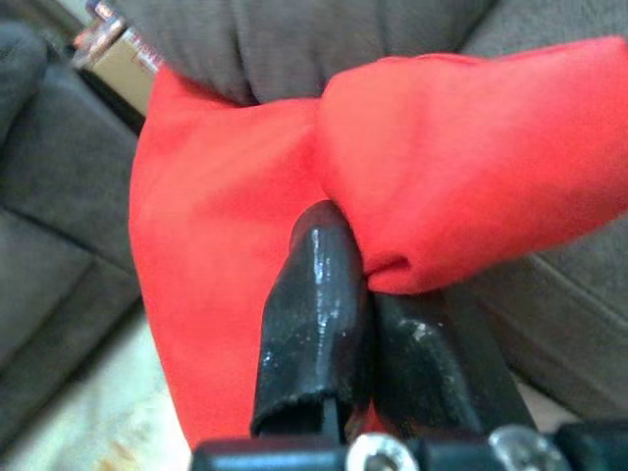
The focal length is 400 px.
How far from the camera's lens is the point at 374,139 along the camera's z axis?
0.232 feet

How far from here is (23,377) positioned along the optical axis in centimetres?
84.7

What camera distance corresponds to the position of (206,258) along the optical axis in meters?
0.121

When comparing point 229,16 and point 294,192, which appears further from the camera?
point 229,16

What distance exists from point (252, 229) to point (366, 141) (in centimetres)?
5.4

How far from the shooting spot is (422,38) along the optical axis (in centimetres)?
16.7

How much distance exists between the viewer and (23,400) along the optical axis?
87.0 centimetres

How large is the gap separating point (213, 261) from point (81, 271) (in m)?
0.817

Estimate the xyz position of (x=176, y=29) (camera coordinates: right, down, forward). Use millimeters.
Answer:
(-55, -81, 162)

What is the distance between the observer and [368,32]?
15.8cm

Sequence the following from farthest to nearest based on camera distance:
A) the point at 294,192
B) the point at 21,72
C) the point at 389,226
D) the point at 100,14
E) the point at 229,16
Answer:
the point at 100,14
the point at 21,72
the point at 229,16
the point at 294,192
the point at 389,226

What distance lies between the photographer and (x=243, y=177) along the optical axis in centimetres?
12.2

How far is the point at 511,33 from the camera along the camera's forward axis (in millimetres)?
152

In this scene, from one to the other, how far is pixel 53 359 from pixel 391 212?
3.345ft

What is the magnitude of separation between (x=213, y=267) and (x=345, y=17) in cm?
10.9

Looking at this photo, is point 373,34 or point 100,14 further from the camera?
point 100,14

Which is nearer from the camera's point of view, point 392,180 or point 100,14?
point 392,180

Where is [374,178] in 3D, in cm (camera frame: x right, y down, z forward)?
(1.0, -0.9, 6.7)

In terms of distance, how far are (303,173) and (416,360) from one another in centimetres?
6.8

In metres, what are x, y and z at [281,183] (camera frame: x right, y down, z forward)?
(-0.009, -0.013, 0.115)

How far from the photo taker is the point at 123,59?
0.844m

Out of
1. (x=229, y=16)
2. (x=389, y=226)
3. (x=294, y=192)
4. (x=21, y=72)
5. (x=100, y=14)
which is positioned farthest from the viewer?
(x=100, y=14)

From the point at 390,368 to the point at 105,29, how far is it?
1002 millimetres
